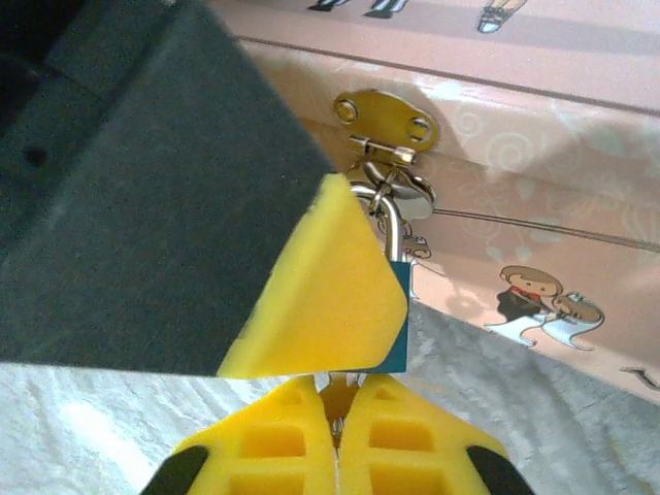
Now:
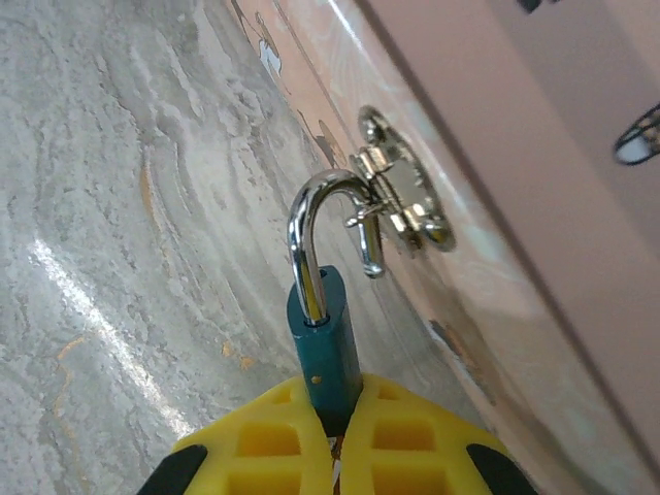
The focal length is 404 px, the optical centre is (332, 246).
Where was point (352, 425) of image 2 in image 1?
on the gripper
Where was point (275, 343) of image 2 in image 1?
hidden
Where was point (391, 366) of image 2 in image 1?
hidden
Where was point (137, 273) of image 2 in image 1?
[135, 399]
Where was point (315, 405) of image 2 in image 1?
on the gripper
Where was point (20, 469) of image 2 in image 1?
out of view
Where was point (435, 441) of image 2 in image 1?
on the gripper
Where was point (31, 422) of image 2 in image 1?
out of view
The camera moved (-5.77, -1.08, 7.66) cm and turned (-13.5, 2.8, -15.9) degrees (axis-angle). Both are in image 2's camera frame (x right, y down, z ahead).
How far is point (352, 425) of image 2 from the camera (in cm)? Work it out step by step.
Same point in image 1: it moves with the camera, so can't triangulate
Estimated depth: about 6.9 cm
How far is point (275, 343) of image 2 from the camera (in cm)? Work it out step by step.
Same point in image 1: hidden, so can't triangulate
Estimated depth: about 12.8 cm
